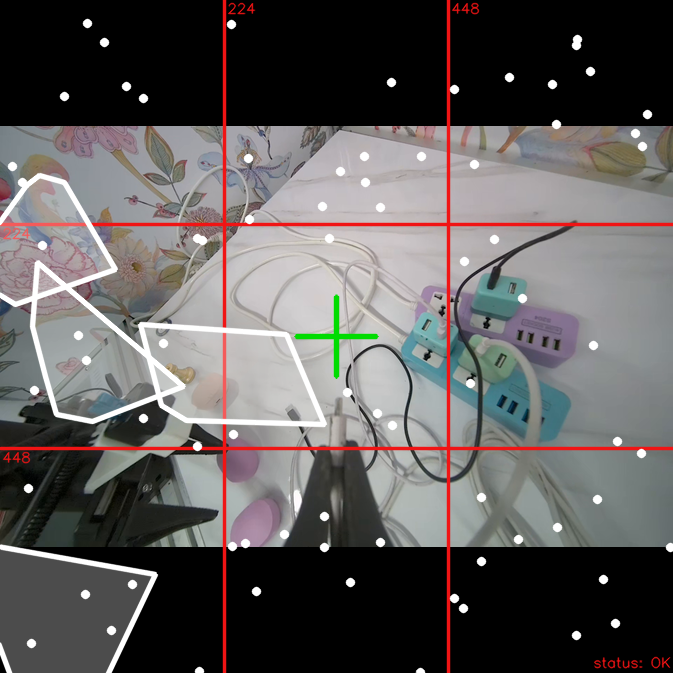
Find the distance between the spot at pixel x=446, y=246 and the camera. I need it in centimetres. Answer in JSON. {"result_cm": 36.9}
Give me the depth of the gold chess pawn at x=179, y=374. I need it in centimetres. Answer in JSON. {"result_cm": 41.5}
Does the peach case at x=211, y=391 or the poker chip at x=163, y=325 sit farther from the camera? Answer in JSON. {"result": "poker chip"}
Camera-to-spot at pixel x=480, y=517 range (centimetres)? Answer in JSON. {"result_cm": 23.1}
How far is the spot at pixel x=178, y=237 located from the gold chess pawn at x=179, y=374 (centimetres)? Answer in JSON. {"result_cm": 33.5}
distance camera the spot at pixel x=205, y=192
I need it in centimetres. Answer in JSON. {"result_cm": 55.9}
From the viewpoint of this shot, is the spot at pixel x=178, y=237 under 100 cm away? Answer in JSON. {"result": true}
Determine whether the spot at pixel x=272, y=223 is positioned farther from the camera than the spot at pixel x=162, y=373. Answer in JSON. {"result": true}
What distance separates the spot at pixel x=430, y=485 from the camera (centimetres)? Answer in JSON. {"result_cm": 25.2}
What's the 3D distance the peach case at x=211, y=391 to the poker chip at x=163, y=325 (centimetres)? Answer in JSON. {"result_cm": 24.7}
